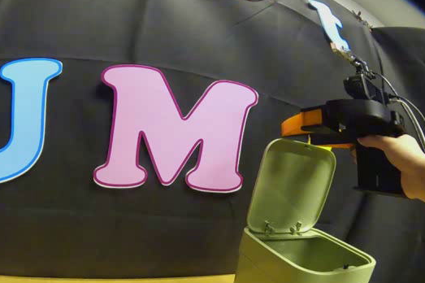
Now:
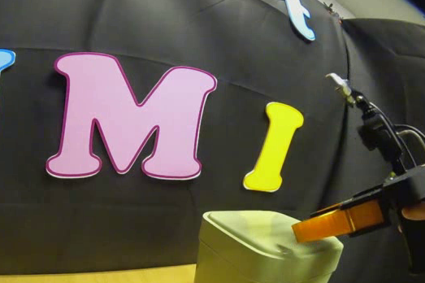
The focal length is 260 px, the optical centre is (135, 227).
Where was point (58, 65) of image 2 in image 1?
[105, 77]
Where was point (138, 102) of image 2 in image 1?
[183, 116]
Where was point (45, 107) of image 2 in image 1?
[91, 118]
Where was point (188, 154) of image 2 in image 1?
[230, 168]
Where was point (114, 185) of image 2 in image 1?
[159, 196]
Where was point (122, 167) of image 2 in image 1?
[166, 179]
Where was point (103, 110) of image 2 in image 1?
[149, 122]
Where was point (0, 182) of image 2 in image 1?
[48, 189]
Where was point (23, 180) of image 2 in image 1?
[70, 188]
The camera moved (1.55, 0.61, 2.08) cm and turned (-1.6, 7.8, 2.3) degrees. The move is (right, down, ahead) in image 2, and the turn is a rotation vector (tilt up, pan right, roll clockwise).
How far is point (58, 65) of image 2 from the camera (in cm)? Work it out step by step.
In image 1: (105, 77)
Lens distortion: too large to triangulate
Estimated depth ≈ 38.4 cm
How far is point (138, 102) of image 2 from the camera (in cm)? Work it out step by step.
In image 1: (183, 116)
Lens distortion: too large to triangulate
Estimated depth ≈ 47.3 cm
